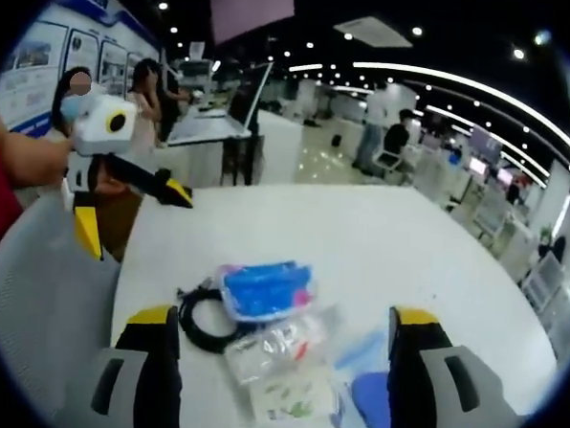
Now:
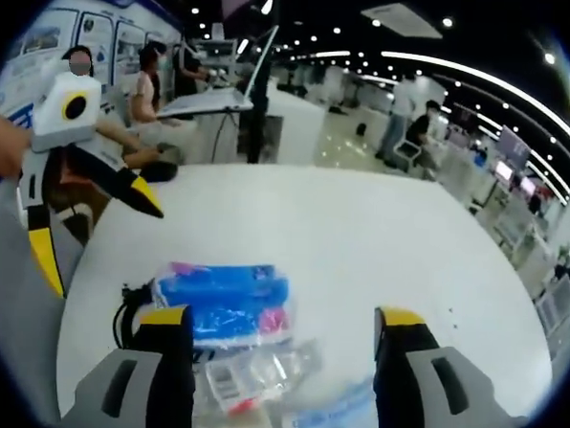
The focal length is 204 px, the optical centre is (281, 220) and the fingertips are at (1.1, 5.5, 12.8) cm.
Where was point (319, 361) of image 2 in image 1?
[343, 317]
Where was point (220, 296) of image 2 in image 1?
[262, 283]
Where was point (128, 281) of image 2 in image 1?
[180, 286]
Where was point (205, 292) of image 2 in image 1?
[251, 282]
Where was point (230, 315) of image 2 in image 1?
[271, 296]
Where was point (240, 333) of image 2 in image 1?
[280, 308]
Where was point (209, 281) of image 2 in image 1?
[252, 275]
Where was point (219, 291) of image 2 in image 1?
[261, 280]
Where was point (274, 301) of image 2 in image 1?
[302, 282]
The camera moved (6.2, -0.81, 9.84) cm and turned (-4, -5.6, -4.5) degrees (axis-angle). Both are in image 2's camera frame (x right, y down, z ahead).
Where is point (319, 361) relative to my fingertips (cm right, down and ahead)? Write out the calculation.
In image 1: (343, 317)
Lens distortion: too large to triangulate
Depth by eye ≈ 18.0 cm
Right of the camera ≈ 4.2 cm
Down from the camera ≈ 15.4 cm
Offset = (right, down, depth) - fingertips = (4.2, 15.4, 18.0) - (1.1, 5.5, 12.8) = (3.1, 9.9, 5.2) cm
Between the fingers? no
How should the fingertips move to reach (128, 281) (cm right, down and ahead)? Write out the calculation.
In image 1: (180, 286)
Lens distortion: too large to triangulate
Depth by eye ≈ 20.6 cm
Right of the camera ≈ -20.5 cm
Down from the camera ≈ 8.3 cm
Offset = (right, down, depth) - fingertips = (-20.5, 8.3, 20.6) - (1.1, 5.5, 12.8) = (-21.6, 2.8, 7.8) cm
Between the fingers? no
